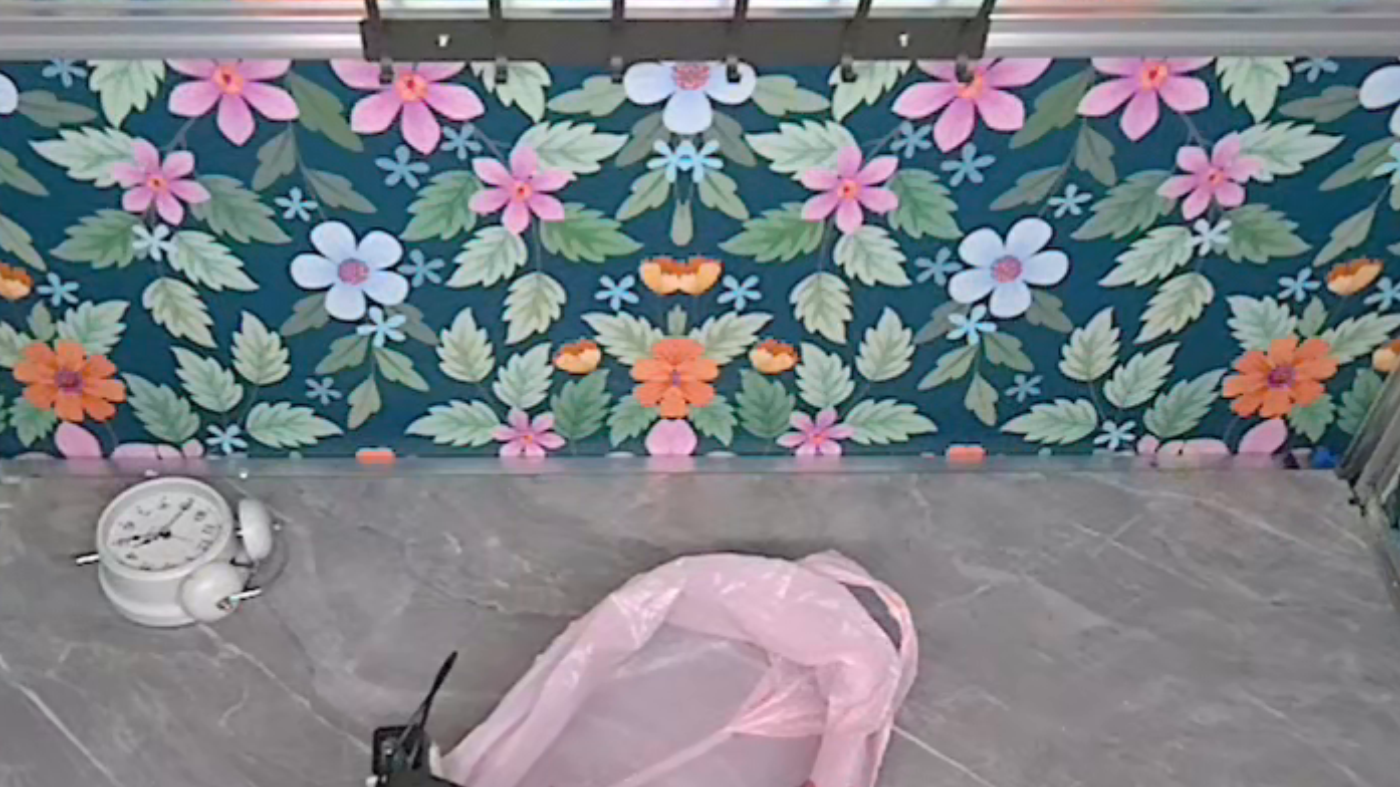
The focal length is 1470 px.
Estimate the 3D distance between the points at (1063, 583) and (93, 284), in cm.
78.9
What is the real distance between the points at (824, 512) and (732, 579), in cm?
23.6
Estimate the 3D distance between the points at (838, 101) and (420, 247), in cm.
32.4
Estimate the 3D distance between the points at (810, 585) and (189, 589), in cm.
46.0
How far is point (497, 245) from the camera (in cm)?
110.6
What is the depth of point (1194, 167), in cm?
105.8
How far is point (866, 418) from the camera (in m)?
1.239
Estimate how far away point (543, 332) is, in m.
1.168
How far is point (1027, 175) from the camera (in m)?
1.060
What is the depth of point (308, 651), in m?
1.115
